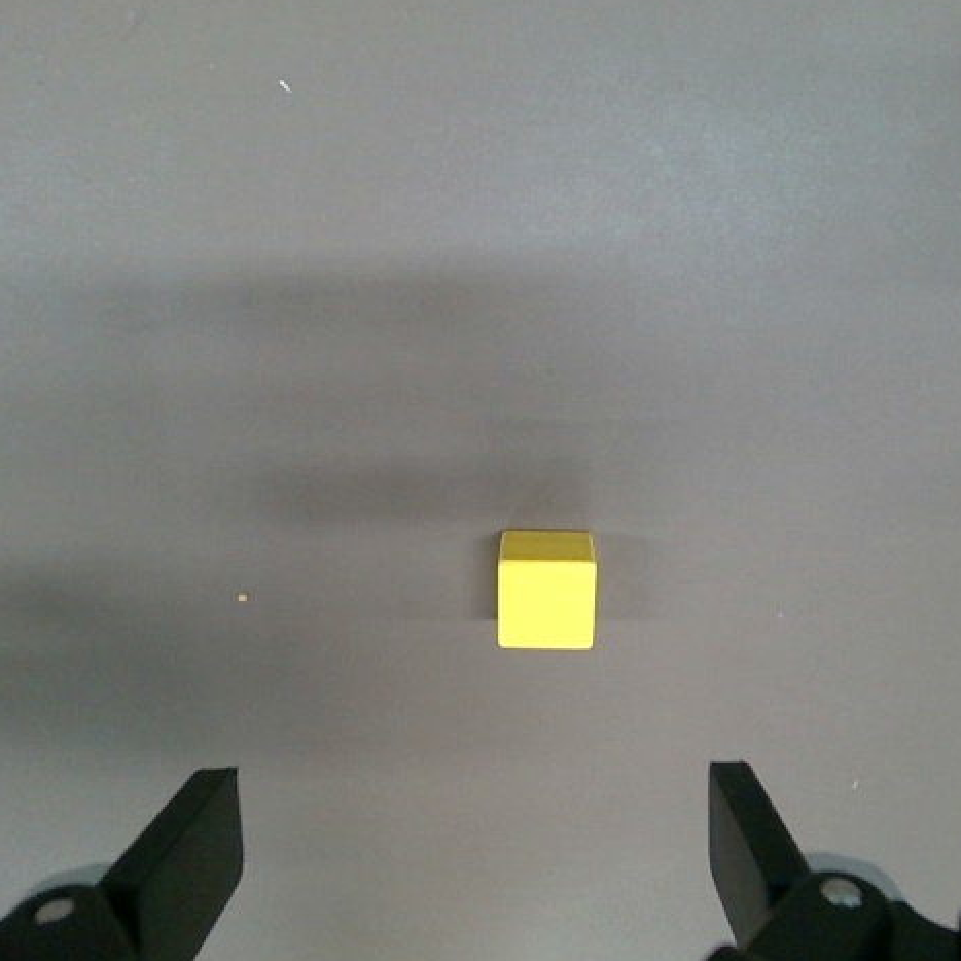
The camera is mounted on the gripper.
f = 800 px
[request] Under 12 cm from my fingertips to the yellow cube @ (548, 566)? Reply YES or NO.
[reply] NO
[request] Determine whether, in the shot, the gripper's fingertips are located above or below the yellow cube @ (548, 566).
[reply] below
